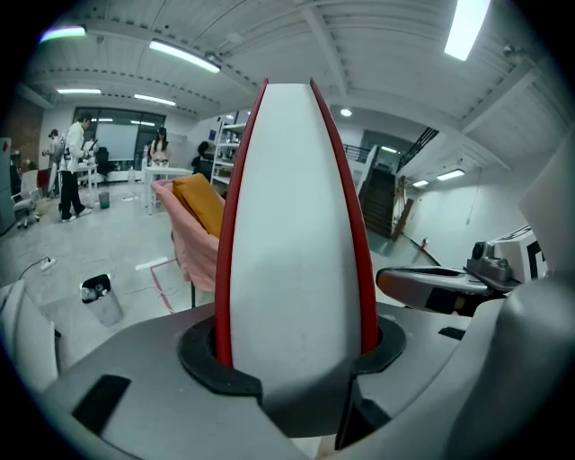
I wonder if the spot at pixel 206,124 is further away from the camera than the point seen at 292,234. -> Yes.
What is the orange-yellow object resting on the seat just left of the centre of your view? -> It looks like an orange-yellow cushion.
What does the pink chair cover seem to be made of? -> It seems to be made of fabric.
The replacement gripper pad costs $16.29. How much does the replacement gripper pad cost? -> $16.29
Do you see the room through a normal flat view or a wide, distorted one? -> A wide, fisheye-like view with dark corners.
